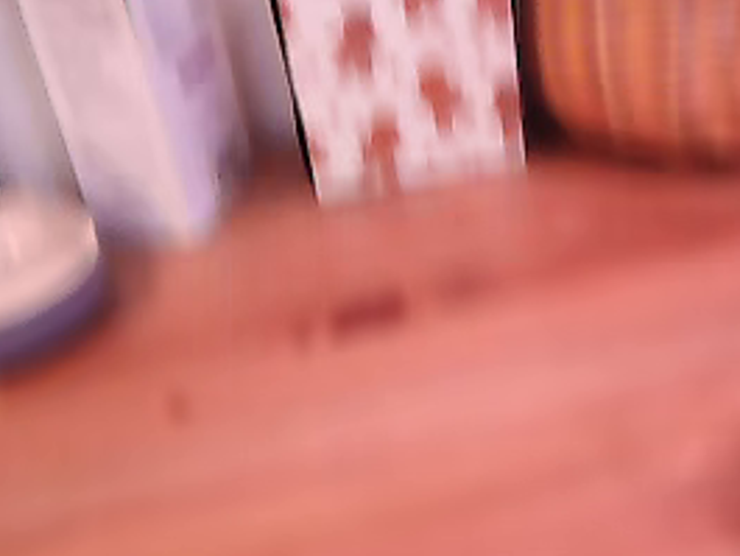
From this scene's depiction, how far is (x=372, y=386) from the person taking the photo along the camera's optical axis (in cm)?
50.4

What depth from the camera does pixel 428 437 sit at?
0.469 metres

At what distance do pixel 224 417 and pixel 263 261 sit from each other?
0.422 ft

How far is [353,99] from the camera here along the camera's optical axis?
0.639 meters

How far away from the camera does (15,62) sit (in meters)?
0.621

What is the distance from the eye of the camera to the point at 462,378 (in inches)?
19.66

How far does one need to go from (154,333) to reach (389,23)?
0.186 m

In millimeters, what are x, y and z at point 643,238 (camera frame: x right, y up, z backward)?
(126, 19, -576)

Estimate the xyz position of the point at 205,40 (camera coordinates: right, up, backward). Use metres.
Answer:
(-0.078, 0.114, -0.645)

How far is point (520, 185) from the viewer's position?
0.644 m

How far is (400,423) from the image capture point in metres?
0.479

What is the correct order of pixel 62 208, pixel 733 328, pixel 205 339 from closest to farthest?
pixel 733 328
pixel 205 339
pixel 62 208

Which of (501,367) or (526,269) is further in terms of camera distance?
(526,269)

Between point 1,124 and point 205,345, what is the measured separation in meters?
0.171

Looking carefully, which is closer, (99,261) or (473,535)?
(473,535)

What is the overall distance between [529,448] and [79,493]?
0.166 m

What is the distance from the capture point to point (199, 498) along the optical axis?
1.506ft

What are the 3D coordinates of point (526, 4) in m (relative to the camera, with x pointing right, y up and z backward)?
(0.077, 0.134, -0.634)

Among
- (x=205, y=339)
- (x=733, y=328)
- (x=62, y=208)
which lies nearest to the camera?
(x=733, y=328)

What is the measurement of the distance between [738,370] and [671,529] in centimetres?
9.8

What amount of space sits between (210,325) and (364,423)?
0.373ft

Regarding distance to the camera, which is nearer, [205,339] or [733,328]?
[733,328]

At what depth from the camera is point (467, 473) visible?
0.446 meters
